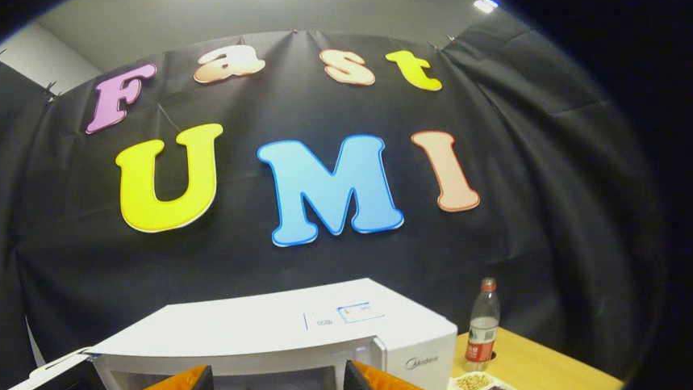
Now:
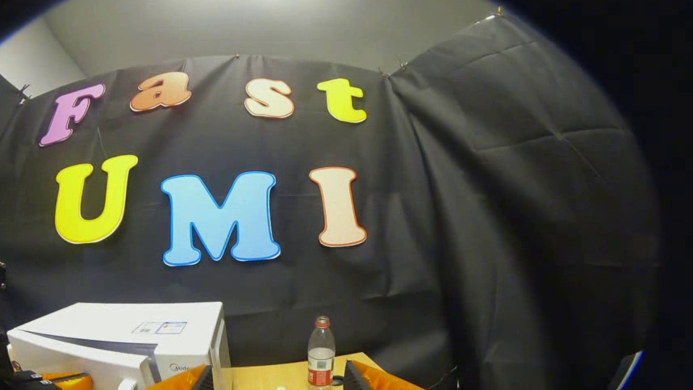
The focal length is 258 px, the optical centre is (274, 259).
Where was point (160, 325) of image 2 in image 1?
[339, 312]
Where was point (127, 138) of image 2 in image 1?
[200, 110]
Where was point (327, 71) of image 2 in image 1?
[387, 44]
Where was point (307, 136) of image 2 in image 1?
[395, 102]
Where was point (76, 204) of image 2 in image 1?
[148, 186]
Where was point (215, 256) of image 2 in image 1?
[335, 229]
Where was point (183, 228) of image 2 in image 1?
[293, 200]
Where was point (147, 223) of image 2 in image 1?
[244, 199]
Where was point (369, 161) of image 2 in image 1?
[460, 126]
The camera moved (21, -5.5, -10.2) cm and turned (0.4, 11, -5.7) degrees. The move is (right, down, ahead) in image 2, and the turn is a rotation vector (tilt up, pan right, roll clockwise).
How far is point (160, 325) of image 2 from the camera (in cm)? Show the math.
Same point in image 1: (339, 312)
Lens distortion: too large to triangulate
Estimated depth ≈ 42.3 cm
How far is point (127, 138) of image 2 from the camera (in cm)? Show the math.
Same point in image 1: (200, 110)
Lens distortion: too large to triangulate
Estimated depth ≈ 66.3 cm
